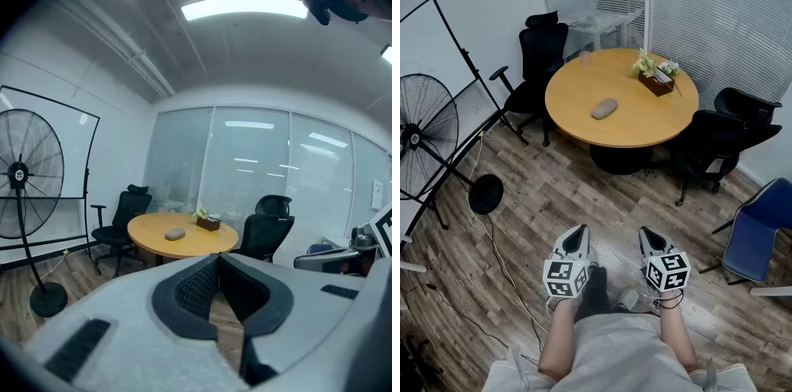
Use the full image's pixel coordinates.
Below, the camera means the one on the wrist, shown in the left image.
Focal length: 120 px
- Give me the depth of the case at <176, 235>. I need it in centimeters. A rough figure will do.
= 75
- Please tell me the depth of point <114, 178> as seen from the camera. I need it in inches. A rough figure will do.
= 63
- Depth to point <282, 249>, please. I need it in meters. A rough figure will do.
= 1.12
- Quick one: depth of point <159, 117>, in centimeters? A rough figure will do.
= 186
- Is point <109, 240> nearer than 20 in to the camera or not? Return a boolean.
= false
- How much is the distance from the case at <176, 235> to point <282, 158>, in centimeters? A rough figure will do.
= 143
